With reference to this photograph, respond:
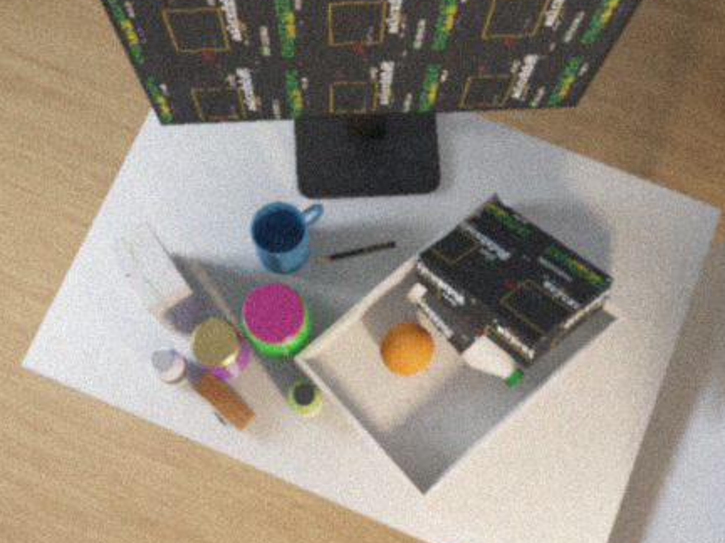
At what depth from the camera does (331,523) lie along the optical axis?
6.181 feet

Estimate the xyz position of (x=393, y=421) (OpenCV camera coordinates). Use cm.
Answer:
(4.4, 21.6, 118.0)

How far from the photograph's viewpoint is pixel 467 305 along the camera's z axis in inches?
42.76

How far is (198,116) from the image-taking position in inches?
45.20

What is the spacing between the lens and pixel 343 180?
1.265 meters

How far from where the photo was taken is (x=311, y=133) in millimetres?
1283

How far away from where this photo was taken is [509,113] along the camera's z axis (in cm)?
216.2

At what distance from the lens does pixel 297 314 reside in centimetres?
108.5

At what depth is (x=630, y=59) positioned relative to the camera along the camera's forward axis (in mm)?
2211

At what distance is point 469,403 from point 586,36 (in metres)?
0.514

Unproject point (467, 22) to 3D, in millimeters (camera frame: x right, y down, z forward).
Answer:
(118, -282, 964)
